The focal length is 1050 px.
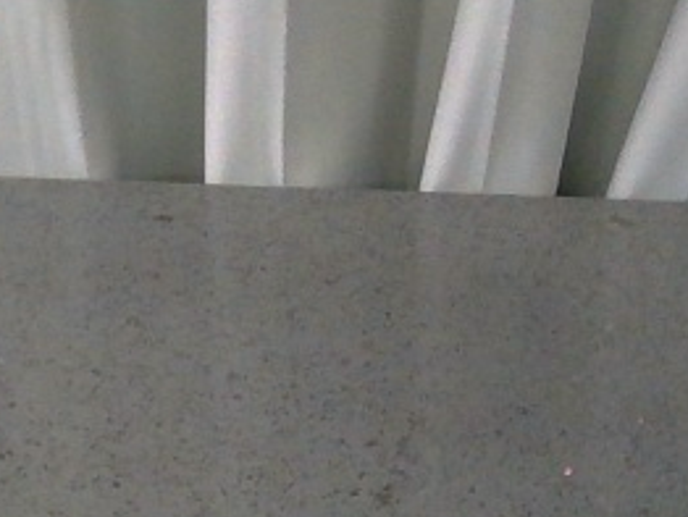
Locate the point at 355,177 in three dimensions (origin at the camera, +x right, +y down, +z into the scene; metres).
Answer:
(0.007, -0.053, 0.681)

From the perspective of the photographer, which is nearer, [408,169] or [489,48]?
[489,48]

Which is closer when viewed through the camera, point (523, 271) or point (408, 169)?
point (523, 271)

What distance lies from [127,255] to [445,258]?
0.604 ft

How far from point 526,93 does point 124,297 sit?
263 millimetres

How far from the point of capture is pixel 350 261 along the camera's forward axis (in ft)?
1.994

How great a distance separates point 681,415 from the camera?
51.8 centimetres

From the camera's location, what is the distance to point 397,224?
0.641m

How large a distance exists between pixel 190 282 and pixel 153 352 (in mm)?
61

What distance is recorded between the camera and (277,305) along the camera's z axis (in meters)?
0.570

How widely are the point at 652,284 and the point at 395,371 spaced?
0.558 feet

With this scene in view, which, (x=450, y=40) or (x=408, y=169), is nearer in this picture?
(x=450, y=40)

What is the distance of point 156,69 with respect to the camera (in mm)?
649

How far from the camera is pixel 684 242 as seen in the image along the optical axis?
2.101 ft

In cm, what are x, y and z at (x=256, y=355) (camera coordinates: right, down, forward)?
(-4.5, 4.9, 53.7)

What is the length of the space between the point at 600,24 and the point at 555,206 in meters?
0.116

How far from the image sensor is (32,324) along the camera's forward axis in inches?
21.57

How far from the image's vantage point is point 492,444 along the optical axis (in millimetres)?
494

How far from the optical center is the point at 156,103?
2.178ft

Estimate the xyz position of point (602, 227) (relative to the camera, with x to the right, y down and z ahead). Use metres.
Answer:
(0.158, -0.020, 0.650)

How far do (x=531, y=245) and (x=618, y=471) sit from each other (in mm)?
177
